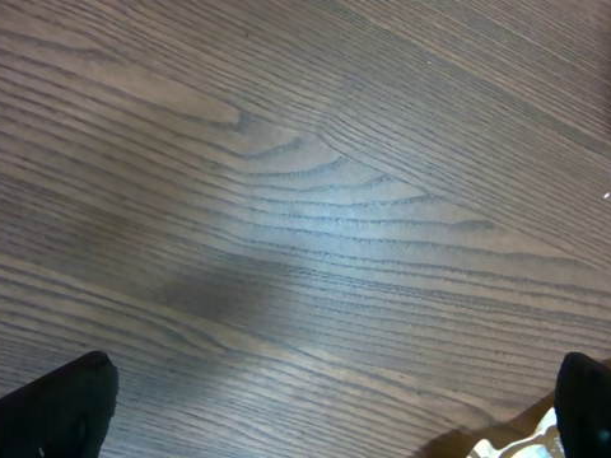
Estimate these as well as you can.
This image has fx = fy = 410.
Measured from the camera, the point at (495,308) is 11.3 inches away.
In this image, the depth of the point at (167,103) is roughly 9.6 inches.
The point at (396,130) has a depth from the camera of 10.7 inches.
